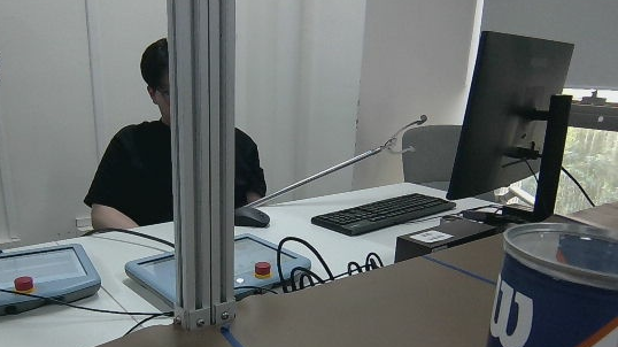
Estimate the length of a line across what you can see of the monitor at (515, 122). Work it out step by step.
Physical size: about 31.0 cm
Endpoints: (503, 187), (533, 38)
Apparent size = sqrt((533 - 503)^2 + (187 - 38)^2) = 152 px
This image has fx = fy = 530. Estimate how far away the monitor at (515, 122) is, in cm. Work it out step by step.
Distance = focal length * physical size / apparent size = 530 * 31.0 / 152 = 108.1 cm
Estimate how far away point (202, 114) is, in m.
0.531
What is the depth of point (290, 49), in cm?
250.9
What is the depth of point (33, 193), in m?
2.350
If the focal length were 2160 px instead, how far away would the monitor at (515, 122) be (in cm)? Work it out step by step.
Distance = focal length * physical size / apparent size = 2160 * 31.0 / 152 = 440.5 cm
